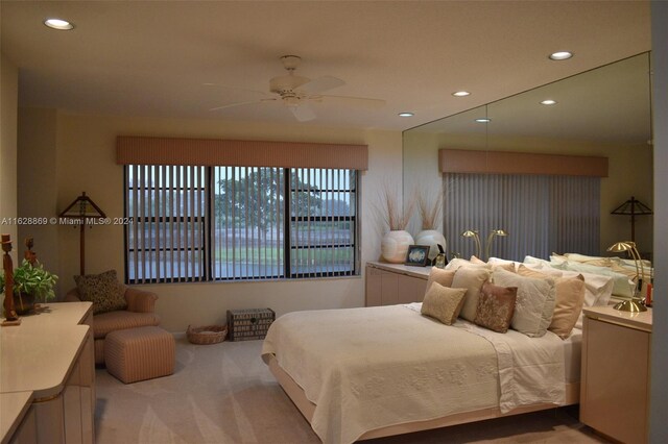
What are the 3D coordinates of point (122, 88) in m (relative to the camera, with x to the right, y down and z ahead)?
(-1.85, -1.17, 4.32)

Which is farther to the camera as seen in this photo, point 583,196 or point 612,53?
point 583,196

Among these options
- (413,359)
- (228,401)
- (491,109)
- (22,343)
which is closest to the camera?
(22,343)

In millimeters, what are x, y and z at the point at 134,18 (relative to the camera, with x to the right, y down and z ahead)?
(-1131, -1155, 2789)

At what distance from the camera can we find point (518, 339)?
3371mm

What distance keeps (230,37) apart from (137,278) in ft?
11.9

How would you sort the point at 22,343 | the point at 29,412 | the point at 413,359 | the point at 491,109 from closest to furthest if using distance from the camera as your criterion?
1. the point at 29,412
2. the point at 22,343
3. the point at 413,359
4. the point at 491,109

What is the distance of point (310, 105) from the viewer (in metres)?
4.94

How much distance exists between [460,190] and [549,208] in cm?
127

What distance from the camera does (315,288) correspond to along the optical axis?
6301 millimetres

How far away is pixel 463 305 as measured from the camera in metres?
3.86

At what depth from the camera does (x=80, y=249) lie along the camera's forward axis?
17.5ft

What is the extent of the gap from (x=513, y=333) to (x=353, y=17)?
2.37 m

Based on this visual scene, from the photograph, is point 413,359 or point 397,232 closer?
point 413,359

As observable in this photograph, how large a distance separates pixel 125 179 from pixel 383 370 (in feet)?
13.4

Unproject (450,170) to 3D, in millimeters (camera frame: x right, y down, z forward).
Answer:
(1332, -591, 5641)

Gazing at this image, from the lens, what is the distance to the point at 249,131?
5.99 metres

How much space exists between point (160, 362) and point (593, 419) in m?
3.37

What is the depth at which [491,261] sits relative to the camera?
176 inches

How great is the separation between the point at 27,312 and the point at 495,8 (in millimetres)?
3189

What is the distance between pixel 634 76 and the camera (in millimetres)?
3430

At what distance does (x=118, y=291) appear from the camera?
5.03 m
